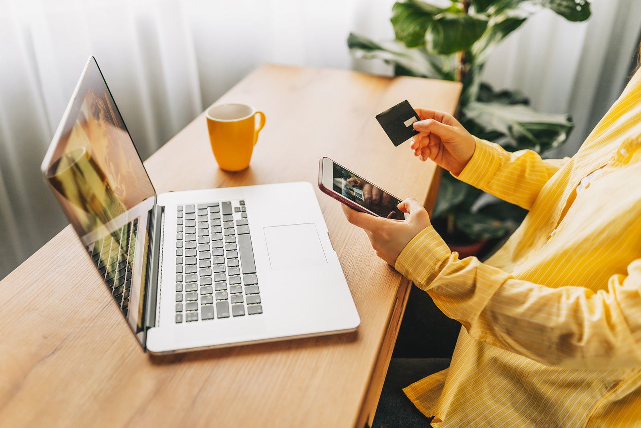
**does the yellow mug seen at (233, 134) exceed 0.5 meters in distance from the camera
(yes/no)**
yes

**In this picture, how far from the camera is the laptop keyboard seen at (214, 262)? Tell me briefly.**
Roughly 0.817 meters from the viewpoint.

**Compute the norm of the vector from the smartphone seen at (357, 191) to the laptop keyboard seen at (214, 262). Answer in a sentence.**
It comes to 0.214 meters.

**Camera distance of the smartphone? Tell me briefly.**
0.864 meters or so.

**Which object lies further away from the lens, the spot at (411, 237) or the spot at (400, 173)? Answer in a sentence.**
The spot at (400, 173) is more distant.

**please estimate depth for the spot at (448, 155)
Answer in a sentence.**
I'd estimate 1.035 meters.

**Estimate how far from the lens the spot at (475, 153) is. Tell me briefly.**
Roughly 1.013 meters from the viewpoint.

